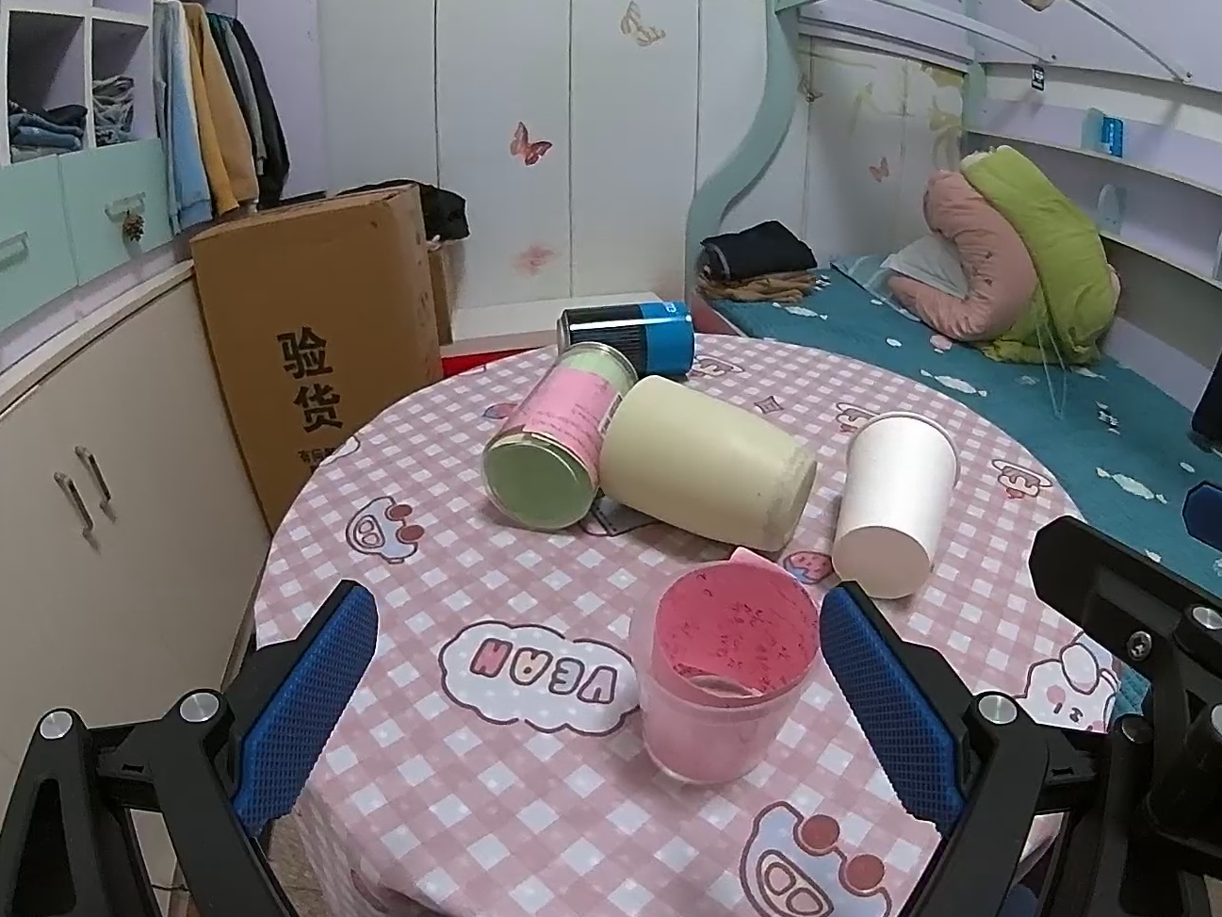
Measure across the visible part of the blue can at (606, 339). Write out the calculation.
Real span: about 11.5 cm
Edges: (558, 339), (694, 339)
Span in the image = 694 - 558 = 136 px
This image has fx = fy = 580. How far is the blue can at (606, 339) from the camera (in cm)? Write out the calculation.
Depth = focal length * real span / span in the image = 580 * 11.5 / 136 = 49.0 cm
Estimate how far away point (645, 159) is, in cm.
163.8
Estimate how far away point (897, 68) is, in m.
1.557
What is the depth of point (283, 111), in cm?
127.9
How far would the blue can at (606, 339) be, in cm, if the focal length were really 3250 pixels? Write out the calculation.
Depth = focal length * real span / span in the image = 3250 * 11.5 / 136 = 274.8 cm
